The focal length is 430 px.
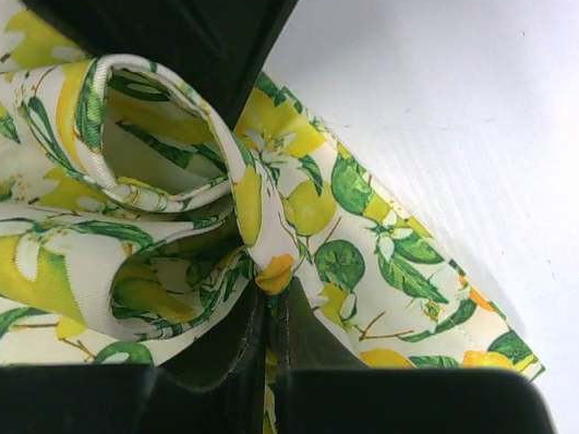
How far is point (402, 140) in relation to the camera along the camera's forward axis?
6.55 inches

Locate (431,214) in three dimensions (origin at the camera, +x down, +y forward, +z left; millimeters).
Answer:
(-1, 170, -56)

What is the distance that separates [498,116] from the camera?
0.553 feet

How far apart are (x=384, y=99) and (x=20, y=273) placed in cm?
13.1

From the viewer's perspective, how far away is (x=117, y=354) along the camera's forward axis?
0.148m

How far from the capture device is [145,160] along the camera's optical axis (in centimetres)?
14.3

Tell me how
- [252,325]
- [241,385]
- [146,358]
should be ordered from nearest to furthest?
[241,385] < [252,325] < [146,358]

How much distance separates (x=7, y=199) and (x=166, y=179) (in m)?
0.052

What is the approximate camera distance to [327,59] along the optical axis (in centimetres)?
16.1

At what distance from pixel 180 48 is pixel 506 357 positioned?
0.149 meters

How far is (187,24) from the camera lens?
0.354ft

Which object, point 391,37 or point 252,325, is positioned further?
point 391,37

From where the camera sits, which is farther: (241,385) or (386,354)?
(386,354)

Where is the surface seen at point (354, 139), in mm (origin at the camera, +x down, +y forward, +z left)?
(-30, 165, -25)

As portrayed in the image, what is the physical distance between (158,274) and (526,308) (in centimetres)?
14.8

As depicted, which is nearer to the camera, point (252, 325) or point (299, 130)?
point (252, 325)

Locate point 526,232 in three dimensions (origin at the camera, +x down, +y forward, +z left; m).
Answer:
(0.006, 0.174, -0.097)

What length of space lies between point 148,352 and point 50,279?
6.0 centimetres

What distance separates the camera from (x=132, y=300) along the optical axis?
0.444 feet

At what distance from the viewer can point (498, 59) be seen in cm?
16.6

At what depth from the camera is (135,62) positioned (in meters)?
0.103

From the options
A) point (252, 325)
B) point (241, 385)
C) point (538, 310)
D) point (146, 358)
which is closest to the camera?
point (241, 385)

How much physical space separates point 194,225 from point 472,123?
0.375 ft
